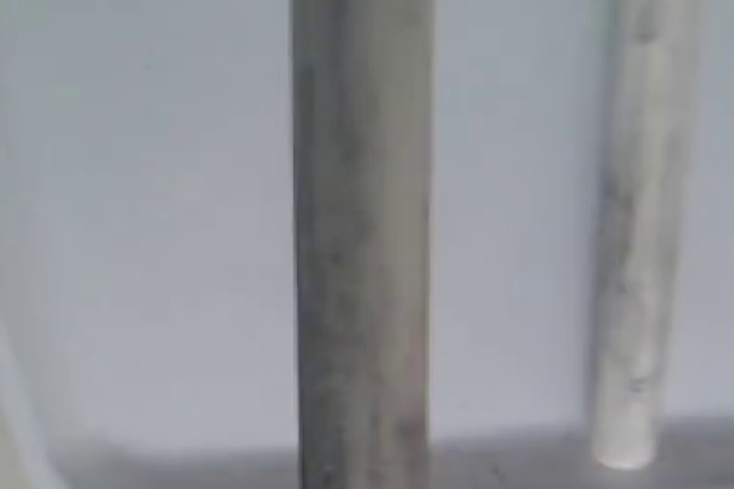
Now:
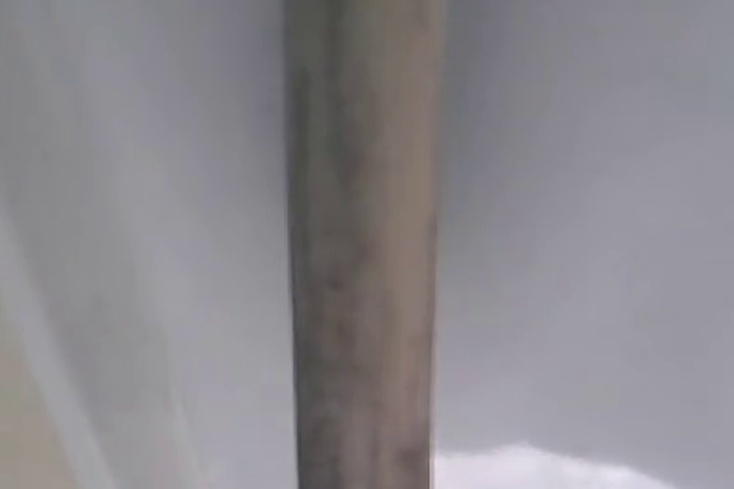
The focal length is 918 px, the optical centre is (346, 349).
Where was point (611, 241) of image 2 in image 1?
hidden
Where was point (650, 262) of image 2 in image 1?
hidden
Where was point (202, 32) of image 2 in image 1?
[83, 32]
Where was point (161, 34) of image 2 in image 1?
[56, 32]
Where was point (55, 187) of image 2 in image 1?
out of view
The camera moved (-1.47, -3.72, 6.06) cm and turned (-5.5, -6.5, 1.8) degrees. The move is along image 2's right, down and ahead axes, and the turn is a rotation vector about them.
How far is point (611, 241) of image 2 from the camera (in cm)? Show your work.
Match in image 1: hidden, so can't triangulate
Depth by eye ≈ 12.6 cm
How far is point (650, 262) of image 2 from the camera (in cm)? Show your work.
Match in image 1: hidden, so can't triangulate
Depth by eye ≈ 12.7 cm
